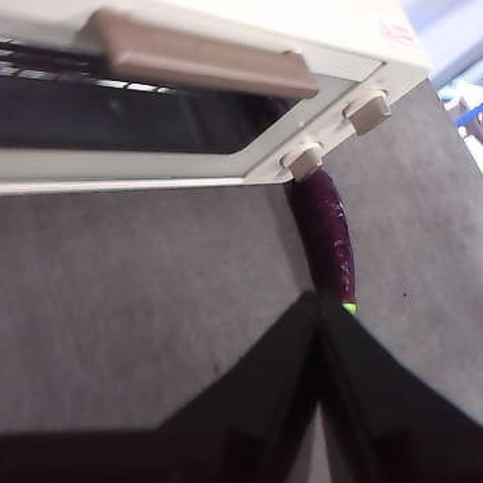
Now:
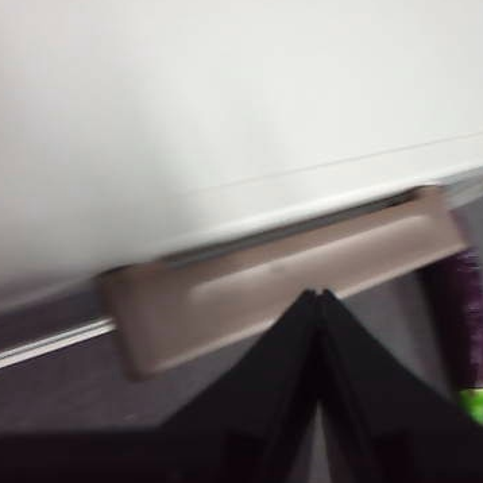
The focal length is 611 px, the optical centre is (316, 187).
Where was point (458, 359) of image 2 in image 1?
[328, 282]
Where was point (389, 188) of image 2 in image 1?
[269, 27]
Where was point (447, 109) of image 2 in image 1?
[308, 7]
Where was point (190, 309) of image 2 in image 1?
[145, 44]
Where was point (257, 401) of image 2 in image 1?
on the gripper
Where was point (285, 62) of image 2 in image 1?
out of view
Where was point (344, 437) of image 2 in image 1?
on the gripper
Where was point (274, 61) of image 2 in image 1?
out of view
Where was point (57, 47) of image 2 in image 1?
out of view
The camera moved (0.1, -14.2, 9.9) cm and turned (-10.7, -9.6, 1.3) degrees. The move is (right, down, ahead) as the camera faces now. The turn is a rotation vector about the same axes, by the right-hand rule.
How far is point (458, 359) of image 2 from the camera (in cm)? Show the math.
Match in image 1: (328, 282)
Lens distortion: small
With the camera's turn undone = (328, 282) rotated by (10.7, 9.6, -1.3) degrees = (432, 166)
Shift in y = 166 - 359 = -193 px
Pixels from centre = 166 - 187 = -21 px
Depth = (focal length · move down - pixels from centre · move ahead) / shift = (611 · (-14.2) - (-21) · 9.9) / (-193) = (-8676.2 - (-207.9)) / (-193) = -8468.3 / (-193) = 43.9 cm
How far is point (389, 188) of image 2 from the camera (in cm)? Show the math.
Match in image 1: (269, 27)
Lens distortion: small
With the camera's turn undone = (269, 27) rotated by (10.7, 9.6, -1.3) degrees = (367, -103)
Shift in y = -103 - 188 = -291 px
Pixels from centre = -103 - 187 = -290 px
Depth = (focal length · move down - pixels from centre · move ahead) / shift = (611 · (-14.2) - (-290) · 9.9) / (-291) = (-8676.2 - (-2871)) / (-291) = -5805.2 / (-291) = 19.9 cm
